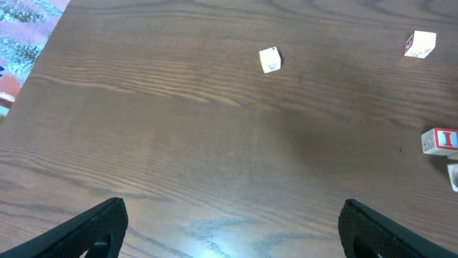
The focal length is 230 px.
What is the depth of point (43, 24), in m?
0.78
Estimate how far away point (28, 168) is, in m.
0.45
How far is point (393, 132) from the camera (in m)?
0.36
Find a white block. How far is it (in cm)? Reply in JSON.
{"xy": [420, 44], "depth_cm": 36.7}
